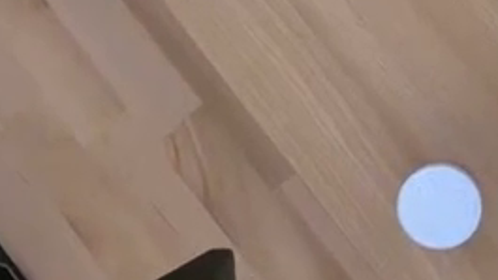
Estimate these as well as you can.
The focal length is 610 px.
Q1. Tell me the distance from the viewpoint to the white cap @ (440, 207). Answer in m.
A1. 0.275

Q2. How wide is the white cap @ (440, 207) where the fingers would close on it (m)?
A2. 0.037

